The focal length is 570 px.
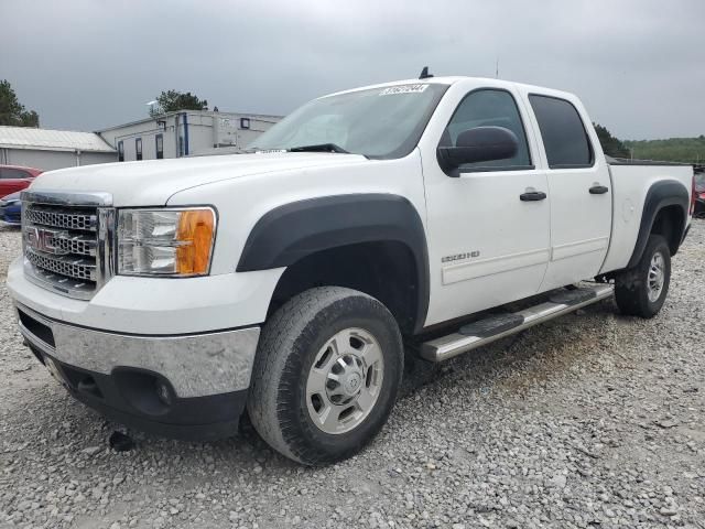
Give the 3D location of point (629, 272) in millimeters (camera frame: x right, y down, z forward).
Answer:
(2401, 72, 4949)

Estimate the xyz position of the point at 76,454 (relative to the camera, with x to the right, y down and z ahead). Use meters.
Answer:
(-1.31, 0.90, 2.72)

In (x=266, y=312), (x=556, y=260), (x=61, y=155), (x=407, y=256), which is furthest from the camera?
(x=61, y=155)

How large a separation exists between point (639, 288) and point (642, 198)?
0.81 m

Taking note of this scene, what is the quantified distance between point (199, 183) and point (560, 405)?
96.2 inches

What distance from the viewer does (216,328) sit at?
2127mm

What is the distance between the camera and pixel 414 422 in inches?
122

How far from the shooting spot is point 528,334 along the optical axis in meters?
4.68

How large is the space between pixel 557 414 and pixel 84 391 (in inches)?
96.5

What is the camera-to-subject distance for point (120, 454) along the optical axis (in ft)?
8.95

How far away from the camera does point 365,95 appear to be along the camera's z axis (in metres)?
3.60

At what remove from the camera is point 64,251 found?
2422mm

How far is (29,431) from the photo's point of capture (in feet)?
9.67

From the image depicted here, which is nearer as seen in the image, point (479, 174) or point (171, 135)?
point (479, 174)

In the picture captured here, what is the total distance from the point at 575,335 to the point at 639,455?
6.53 feet

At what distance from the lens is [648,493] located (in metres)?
2.45

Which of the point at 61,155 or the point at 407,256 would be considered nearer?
the point at 407,256

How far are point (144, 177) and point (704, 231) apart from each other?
1450 centimetres

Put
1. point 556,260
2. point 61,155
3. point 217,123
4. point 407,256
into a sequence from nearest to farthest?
1. point 407,256
2. point 556,260
3. point 217,123
4. point 61,155

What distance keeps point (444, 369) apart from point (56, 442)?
234 cm

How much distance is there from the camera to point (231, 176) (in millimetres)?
2266

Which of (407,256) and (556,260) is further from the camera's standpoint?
(556,260)

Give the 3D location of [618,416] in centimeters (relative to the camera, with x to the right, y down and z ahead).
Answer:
(150, 85, 322)
